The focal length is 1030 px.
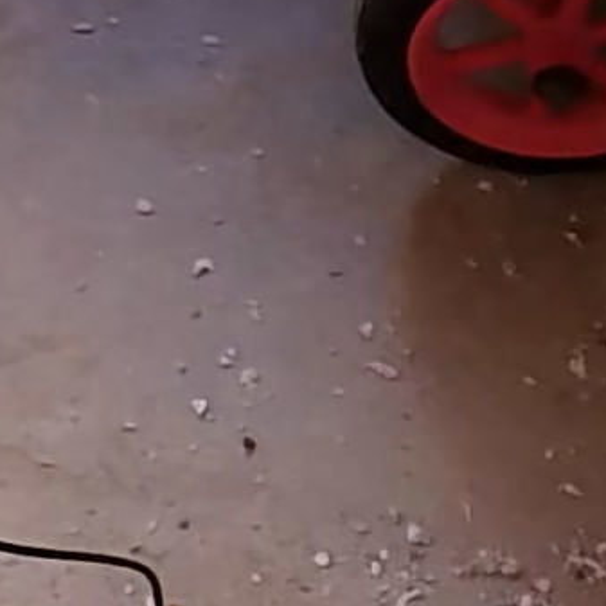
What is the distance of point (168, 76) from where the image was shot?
2.969ft

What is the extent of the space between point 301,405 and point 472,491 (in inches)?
5.39

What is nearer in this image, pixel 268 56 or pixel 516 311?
pixel 516 311

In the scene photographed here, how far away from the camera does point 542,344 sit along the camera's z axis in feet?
2.52

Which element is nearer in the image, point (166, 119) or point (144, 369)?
point (144, 369)

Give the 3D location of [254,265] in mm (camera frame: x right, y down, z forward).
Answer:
(-37, -30, 818)

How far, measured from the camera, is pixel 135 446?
75.6cm

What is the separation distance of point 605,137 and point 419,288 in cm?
18.1

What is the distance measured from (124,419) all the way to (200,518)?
0.09m

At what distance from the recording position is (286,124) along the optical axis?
2.875 ft

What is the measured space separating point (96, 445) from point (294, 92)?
0.34 meters

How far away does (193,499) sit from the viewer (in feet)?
2.43

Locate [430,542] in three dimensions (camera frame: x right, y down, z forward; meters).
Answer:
(0.088, 0.163, 0.713)

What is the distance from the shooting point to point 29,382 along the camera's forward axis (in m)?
0.78

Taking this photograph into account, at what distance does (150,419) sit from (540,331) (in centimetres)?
29.5

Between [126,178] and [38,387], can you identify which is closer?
[38,387]

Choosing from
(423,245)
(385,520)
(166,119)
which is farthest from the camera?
(166,119)

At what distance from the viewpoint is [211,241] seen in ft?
2.72

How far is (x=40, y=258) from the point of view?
2.708ft

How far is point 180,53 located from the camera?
3.003ft

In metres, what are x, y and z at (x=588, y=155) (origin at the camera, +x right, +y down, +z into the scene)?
(0.219, -0.113, 0.772)

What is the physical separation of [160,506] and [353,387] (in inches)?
6.21

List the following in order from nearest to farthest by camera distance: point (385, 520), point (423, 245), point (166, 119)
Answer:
1. point (385, 520)
2. point (423, 245)
3. point (166, 119)
